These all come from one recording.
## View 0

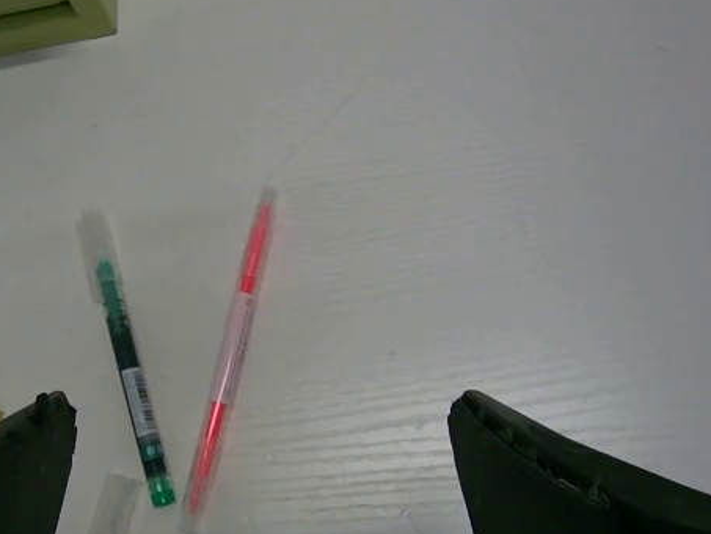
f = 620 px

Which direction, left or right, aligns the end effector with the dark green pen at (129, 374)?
left
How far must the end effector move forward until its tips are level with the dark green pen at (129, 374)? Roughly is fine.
~72 millimetres
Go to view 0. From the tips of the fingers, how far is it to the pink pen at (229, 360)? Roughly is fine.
~113 millimetres
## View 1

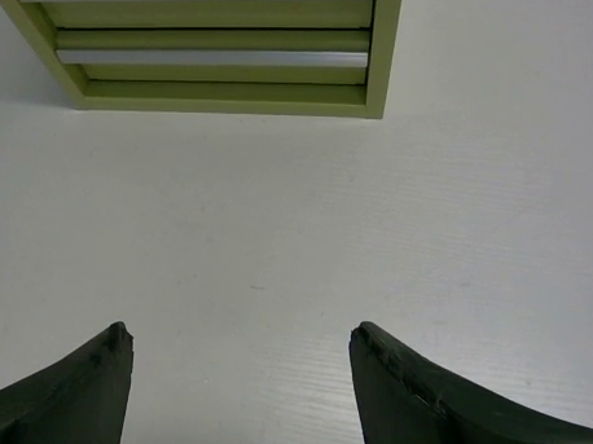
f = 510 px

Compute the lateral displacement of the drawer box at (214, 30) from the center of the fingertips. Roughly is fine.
left: 18 millimetres
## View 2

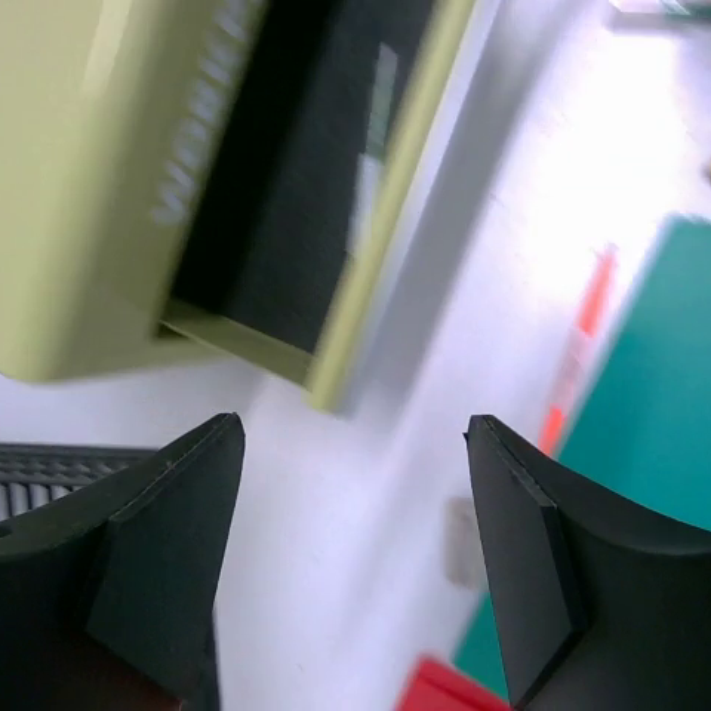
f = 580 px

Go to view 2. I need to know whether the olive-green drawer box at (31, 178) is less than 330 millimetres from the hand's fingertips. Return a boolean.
true
